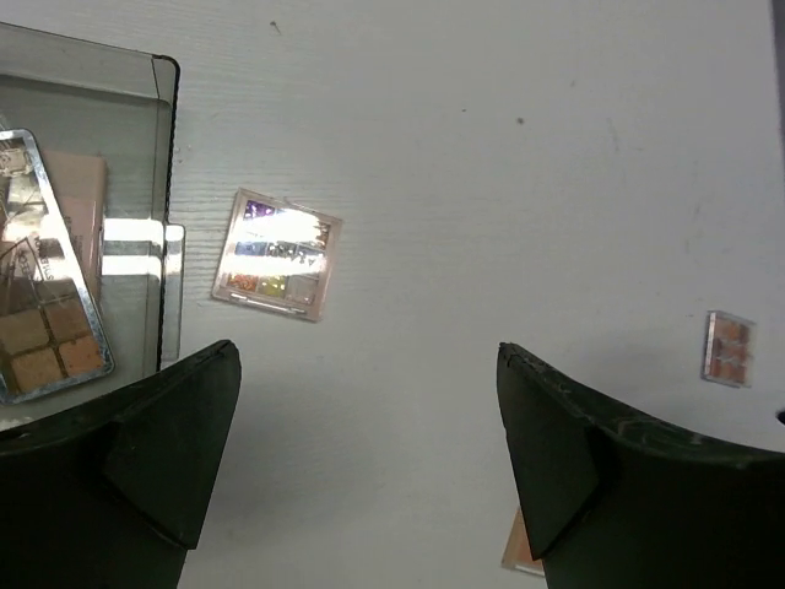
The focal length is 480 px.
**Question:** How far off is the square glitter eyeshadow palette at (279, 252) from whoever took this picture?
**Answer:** 0.315 m

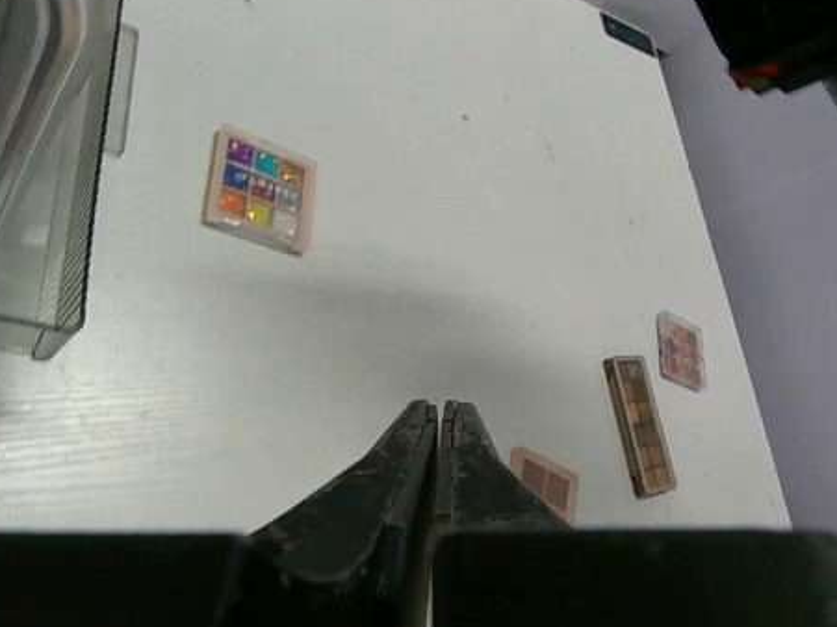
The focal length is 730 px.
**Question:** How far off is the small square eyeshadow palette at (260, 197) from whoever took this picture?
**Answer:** 0.483 m

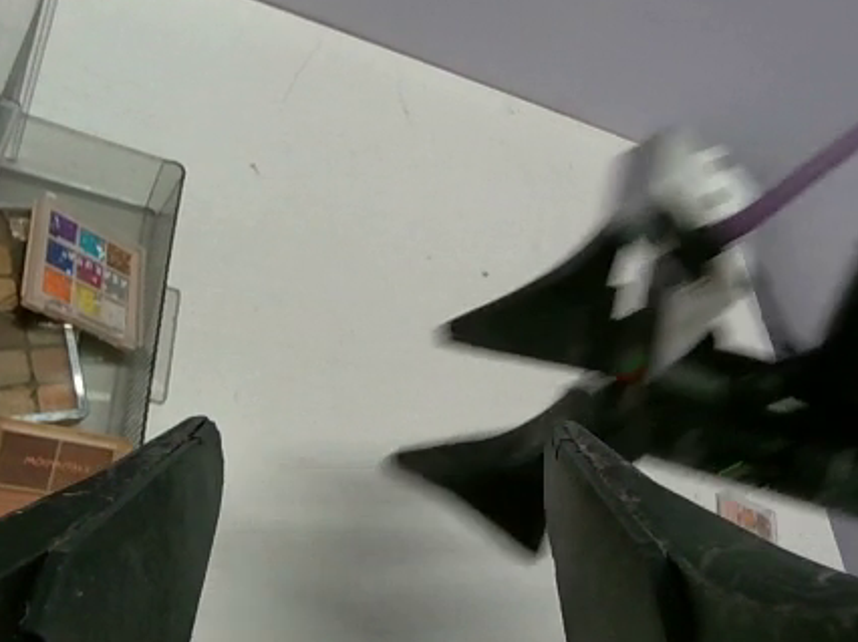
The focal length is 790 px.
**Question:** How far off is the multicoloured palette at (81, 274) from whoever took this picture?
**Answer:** 0.434 m

